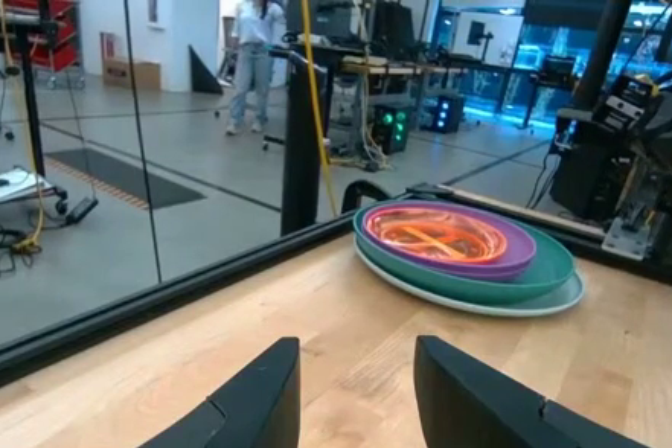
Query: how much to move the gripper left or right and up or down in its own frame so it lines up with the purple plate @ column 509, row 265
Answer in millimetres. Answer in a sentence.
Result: Move the gripper 192 mm to the right and 102 mm down.
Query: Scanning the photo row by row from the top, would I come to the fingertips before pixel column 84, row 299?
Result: No.
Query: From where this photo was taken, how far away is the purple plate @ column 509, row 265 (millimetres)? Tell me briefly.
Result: Maybe 498 mm.
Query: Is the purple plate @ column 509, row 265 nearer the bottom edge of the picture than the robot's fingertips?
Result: No.
